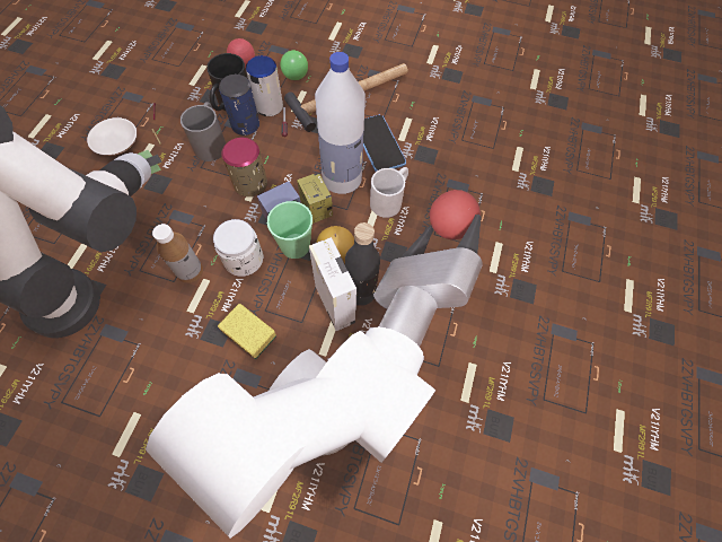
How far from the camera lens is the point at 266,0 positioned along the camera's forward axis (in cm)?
128.0

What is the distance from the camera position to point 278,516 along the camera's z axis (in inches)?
28.98

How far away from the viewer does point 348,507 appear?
0.74 m

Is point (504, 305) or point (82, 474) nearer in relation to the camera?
point (82, 474)

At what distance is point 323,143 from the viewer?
0.89 metres

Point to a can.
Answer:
(265, 85)

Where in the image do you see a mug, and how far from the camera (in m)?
(208, 138), 0.976 m

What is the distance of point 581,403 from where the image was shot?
82.4 cm

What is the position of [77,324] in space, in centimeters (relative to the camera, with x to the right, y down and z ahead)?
(-51.5, 9.7, 84.0)

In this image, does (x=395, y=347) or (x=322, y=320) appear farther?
(x=322, y=320)

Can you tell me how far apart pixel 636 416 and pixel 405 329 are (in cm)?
52.9

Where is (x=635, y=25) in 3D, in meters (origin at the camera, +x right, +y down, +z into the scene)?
(0.754, -0.674, 1.271)

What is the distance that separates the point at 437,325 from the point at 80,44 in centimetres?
114.4

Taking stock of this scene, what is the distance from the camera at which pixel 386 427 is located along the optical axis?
494mm

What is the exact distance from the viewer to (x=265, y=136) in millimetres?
1071

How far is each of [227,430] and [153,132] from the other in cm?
86.6

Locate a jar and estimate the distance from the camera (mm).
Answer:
[238, 247], 836 mm

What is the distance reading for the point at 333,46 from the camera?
1.21 m

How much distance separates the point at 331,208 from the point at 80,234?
451 mm

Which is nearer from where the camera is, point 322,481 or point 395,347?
point 395,347
